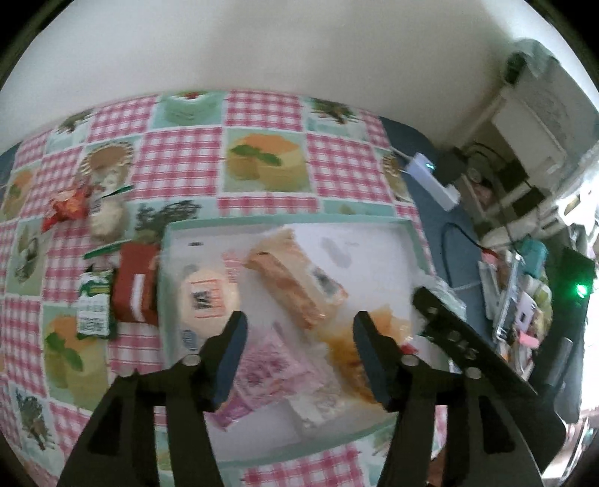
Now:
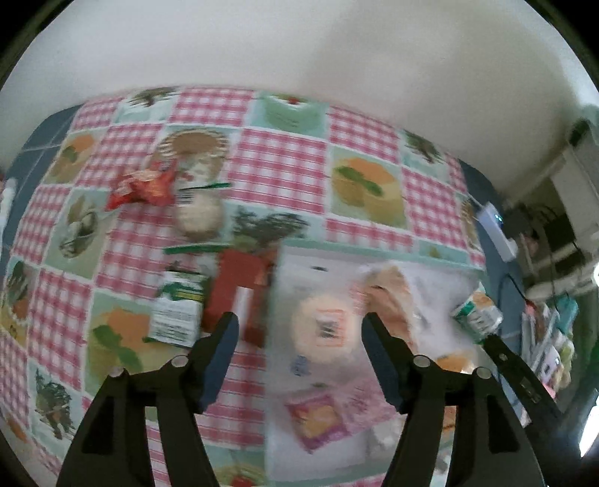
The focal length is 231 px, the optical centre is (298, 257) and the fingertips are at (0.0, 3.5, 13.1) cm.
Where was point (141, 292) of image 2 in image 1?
[73, 297]
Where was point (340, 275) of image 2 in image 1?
[222, 248]
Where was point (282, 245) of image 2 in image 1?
[167, 229]
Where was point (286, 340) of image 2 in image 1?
[174, 317]
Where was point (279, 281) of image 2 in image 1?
[162, 263]
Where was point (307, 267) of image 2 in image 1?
[186, 245]
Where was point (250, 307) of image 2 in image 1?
[143, 291]
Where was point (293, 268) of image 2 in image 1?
[174, 248]
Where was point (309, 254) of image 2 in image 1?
[192, 234]
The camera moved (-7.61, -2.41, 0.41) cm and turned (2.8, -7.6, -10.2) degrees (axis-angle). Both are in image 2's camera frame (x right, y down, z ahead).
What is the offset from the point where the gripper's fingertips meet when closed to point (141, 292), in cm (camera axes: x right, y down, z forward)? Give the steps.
Match in image 1: (73, 297)
Lens distortion: too large to triangulate
Depth ≈ 18.3 cm
Right of the camera ≈ -15.1 cm
Down from the camera ≈ 3.3 cm
From the fingertips = (right, down, depth) - fingertips = (-15.1, 3.3, 18.3) - (0.0, 3.5, 13.1) = (-15.1, -0.2, 5.2) cm
Would closing now pinch that exact spot? no
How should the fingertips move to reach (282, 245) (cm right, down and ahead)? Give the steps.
Match in image 1: (167, 229)
Lens distortion: too large to triangulate
Depth ≈ 19.7 cm
Right of the camera = (x - centre x) × depth / focal length = (282 - 298) × 19.7 / 231 = -1.4 cm
Down from the camera = (y - centre y) × depth / focal length = (245 - 257) × 19.7 / 231 = -1.0 cm
From the fingertips = (right, down, depth) - fingertips = (-1.4, -1.0, 19.7) - (0.0, 3.5, 13.1) = (-1.4, -4.5, 6.6) cm
Would closing now pinch that exact spot? no
